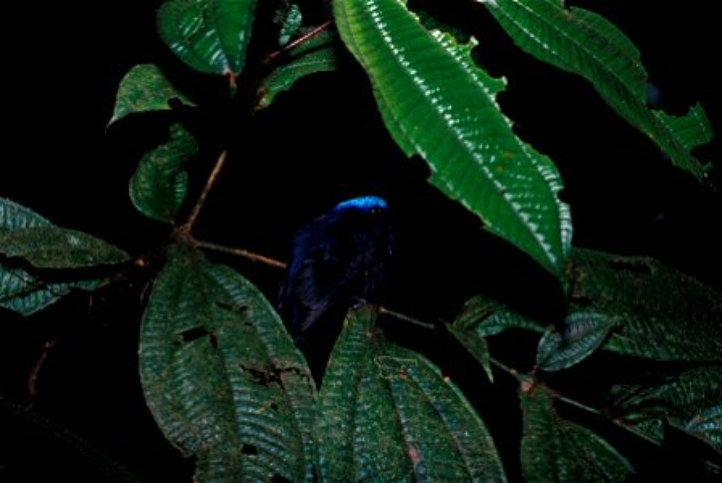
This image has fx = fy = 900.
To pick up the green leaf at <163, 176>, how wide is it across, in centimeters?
It's about 2.6 centimeters across.
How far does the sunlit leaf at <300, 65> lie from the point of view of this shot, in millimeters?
The camera is 425 millimeters from the sunlit leaf at <300, 65>.
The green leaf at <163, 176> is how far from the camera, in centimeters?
Depth: 44.4 centimeters.
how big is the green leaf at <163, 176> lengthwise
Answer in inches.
around 1.9 inches
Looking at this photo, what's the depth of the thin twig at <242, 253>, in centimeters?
I'd estimate 44.3 centimeters.
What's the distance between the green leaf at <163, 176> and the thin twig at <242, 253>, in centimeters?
Best guess: 5.5 centimeters.
